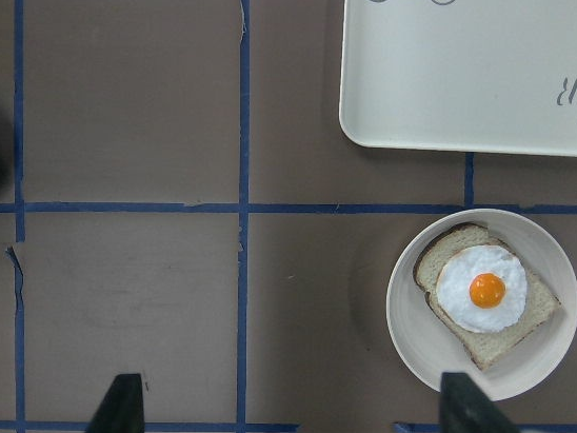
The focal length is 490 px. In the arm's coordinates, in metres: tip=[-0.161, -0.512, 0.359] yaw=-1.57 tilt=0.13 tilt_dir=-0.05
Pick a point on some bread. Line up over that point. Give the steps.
Bread: at (485, 348)
Spot straight below the gripper: (262, 268)
Offset right in the picture ≈ 0.230 m
Offset up in the picture ≈ -0.085 m
Picture right, in the arm's axes = (cos(yaw), sin(yaw)) = (cos(-1.57), sin(-1.57)) = (0.001, -1.000)
Picture up, in the arm's axes = (-sin(yaw), cos(yaw)) = (1.000, 0.001)
Move = offset right × picture right + offset up × picture up = 0.230 × (0.001, -1.000) + (-0.085) × (1.000, 0.001) = (-0.085, -0.230) m
New position = tip + move = (-0.161, -0.512) + (-0.085, -0.230) = (-0.246, -0.742) m
Length of the move = √((-0.085)² + (-0.230)²) = 0.245 m
Lined up to begin with (within 0.02 m)? 0.245 ≥ 0.02, so no
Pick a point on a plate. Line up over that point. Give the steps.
Plate: at (428, 346)
Spot straight below the gripper: (262, 268)
Offset right in the picture ≈ 0.174 m
Offset up in the picture ≈ -0.085 m
Picture right, in the arm's axes = (cos(yaw), sin(yaw)) = (cos(-1.57), sin(-1.57)) = (0.001, -1.000)
Picture up, in the arm's axes = (-sin(yaw), cos(yaw)) = (1.000, 0.001)
Move = offset right × picture right + offset up × picture up = 0.174 × (0.001, -1.000) + (-0.085) × (1.000, 0.001) = (-0.085, -0.174) m
New position = tip + move = (-0.161, -0.512) + (-0.085, -0.174) = (-0.246, -0.686) m
Length of the move = √((-0.085)² + (-0.174)²) = 0.194 m
Lined up to begin with (within 0.02 m)? 0.194 ≥ 0.02, so no
